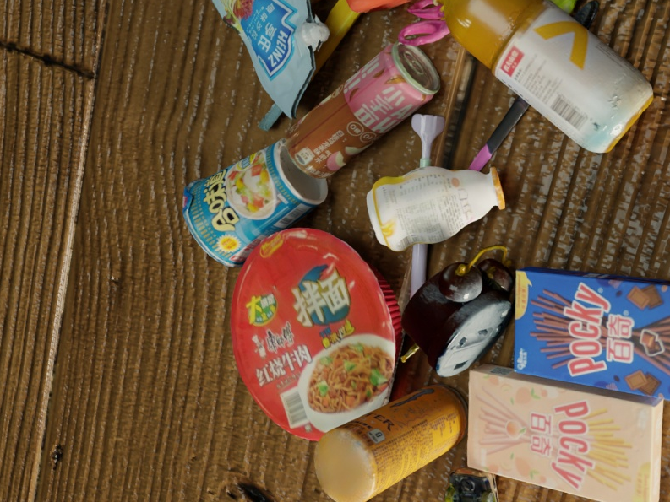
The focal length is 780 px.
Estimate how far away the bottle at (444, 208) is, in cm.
63.5
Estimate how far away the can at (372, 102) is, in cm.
68.6
